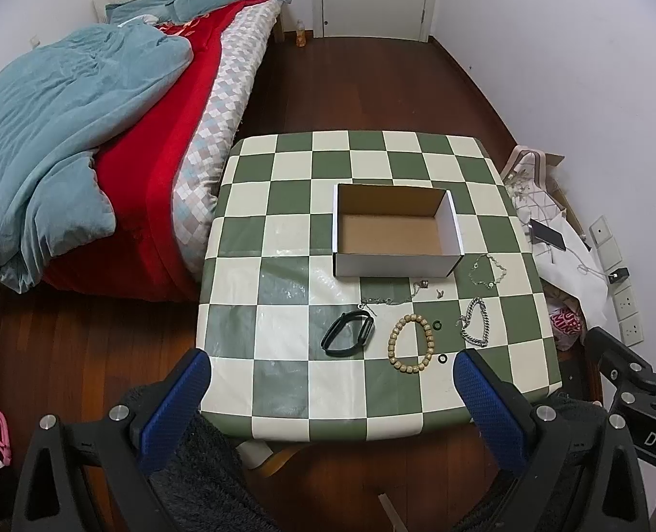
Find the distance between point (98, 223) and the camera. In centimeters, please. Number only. 40.1
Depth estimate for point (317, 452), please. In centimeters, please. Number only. 65.0
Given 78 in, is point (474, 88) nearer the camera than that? Yes
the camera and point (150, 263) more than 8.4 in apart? Yes
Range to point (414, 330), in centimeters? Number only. 38.2
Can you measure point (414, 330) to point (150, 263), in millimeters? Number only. 509
